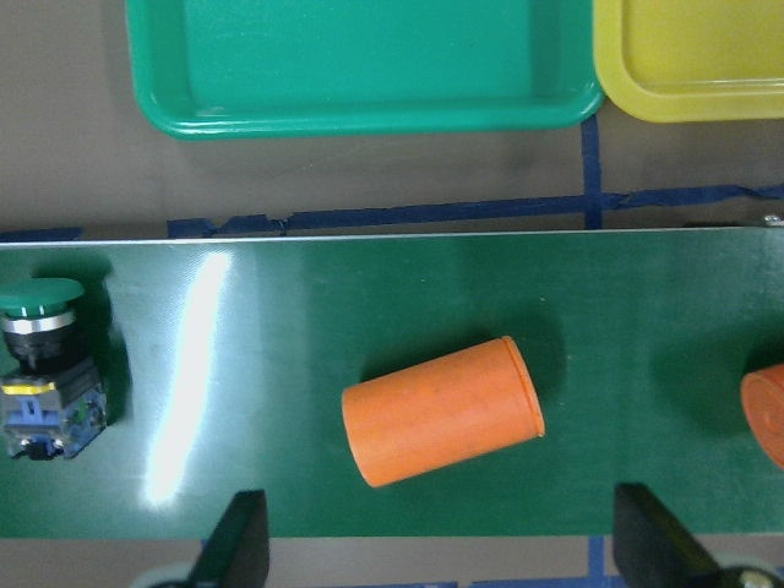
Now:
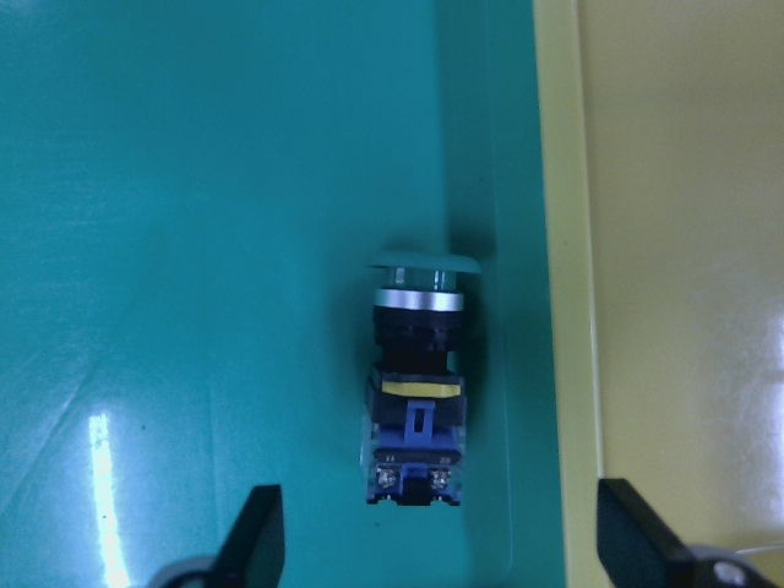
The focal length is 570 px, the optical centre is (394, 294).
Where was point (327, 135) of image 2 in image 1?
out of view
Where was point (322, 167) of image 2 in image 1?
out of view
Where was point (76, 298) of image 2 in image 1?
out of view
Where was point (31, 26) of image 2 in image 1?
out of view
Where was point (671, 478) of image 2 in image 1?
[679, 28]
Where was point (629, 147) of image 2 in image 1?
out of view
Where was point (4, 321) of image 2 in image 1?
out of view
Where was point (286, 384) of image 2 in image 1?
out of view
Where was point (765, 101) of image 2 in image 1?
out of view
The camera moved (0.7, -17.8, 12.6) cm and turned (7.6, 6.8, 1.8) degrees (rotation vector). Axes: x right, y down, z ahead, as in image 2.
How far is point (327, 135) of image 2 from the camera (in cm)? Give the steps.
Same point in image 1: out of view, so can't triangulate
Depth by eye ~ 20.5 cm
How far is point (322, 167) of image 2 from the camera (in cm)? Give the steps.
Same point in image 1: out of view, so can't triangulate
Depth by eye ~ 20.5 cm
